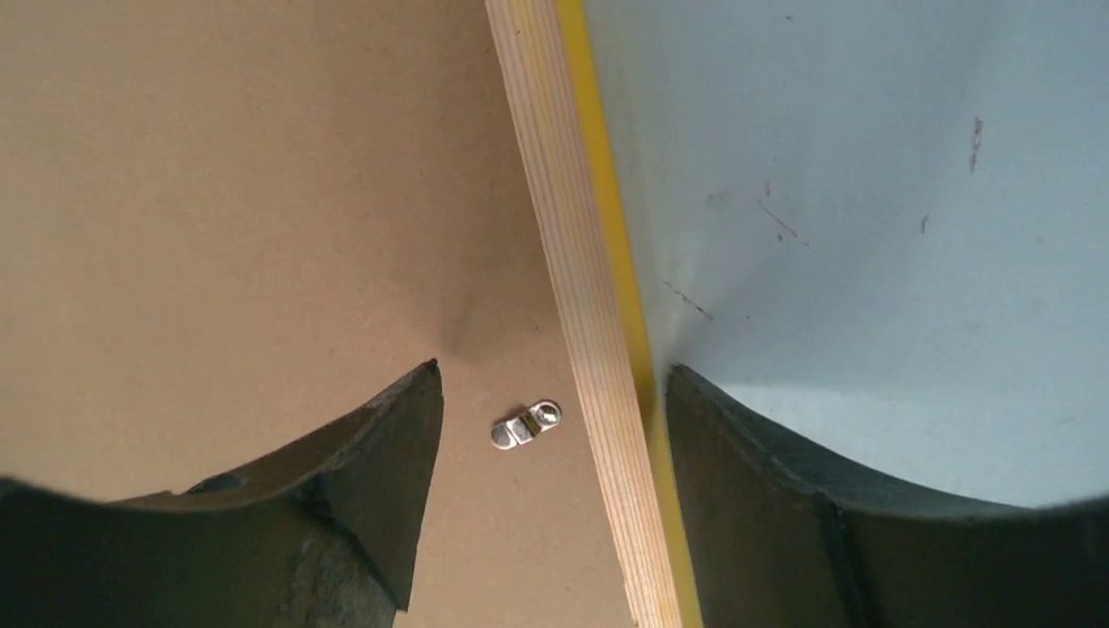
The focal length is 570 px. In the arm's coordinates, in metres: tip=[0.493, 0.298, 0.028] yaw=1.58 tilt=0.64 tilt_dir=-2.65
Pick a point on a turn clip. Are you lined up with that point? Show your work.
Turn clip: pixel (527, 424)
Spot straight below the gripper: (563, 365)
Error right in the picture ≈ -0.010 m
Error up in the picture ≈ -0.020 m
Picture right, in the arm's axes = (cos(yaw), sin(yaw)) = (cos(1.58), sin(1.58)) = (-0.009, 1.000)
Picture up, in the arm's axes = (-sin(yaw), cos(yaw)) = (-1.000, -0.009)
Move = error right × picture right + error up × picture up = -0.010 × (-0.009, 1.000) + (-0.020) × (-1.000, -0.009) = (0.020, -0.010) m
New position = tip + move = (0.493, 0.298) + (0.020, -0.010) = (0.513, 0.288) m
Distance to move = √(0.020² + (-0.010)²) = 0.022 m
Lined up (within 0.02 m)? 0.022 ≥ 0.02, so no
